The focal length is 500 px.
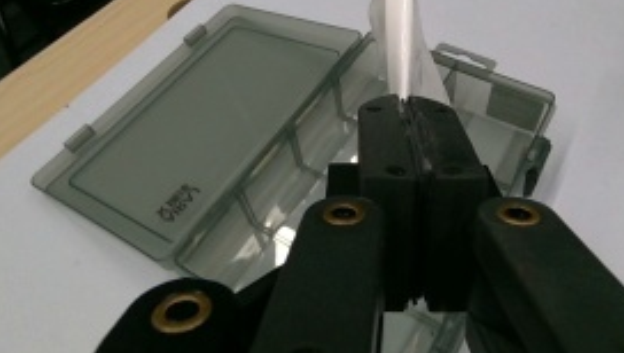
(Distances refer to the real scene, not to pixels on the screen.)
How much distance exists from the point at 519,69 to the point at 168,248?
0.268 m

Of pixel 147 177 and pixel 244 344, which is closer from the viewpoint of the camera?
pixel 244 344

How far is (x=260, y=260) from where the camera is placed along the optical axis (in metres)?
0.294

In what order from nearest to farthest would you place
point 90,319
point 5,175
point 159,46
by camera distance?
point 90,319, point 5,175, point 159,46

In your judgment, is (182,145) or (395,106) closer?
(395,106)

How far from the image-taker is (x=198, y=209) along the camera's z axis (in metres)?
0.297

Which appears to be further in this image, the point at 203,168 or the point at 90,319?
the point at 203,168

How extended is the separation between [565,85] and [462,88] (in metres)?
0.084

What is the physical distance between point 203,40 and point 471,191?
1.158 feet

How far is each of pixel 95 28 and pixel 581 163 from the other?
42.6cm

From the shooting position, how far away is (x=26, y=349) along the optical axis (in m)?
0.286

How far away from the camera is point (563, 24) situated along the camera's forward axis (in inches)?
14.67

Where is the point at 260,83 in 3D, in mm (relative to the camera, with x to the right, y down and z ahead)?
(-37, -68, 365)

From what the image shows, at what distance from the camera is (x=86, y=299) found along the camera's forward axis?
0.978ft

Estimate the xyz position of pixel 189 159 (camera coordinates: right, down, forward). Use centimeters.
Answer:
(-7.9, -1.2, 33.7)

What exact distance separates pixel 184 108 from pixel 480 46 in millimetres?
226

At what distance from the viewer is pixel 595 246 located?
0.269 meters

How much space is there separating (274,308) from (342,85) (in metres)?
0.289

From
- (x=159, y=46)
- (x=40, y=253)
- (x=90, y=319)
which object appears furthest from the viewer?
(x=159, y=46)

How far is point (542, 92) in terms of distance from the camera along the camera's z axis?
0.283 metres

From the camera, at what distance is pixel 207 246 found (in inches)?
11.20

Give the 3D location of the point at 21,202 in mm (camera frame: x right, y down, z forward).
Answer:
(-183, 16, 341)

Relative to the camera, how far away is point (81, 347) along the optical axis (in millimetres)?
283
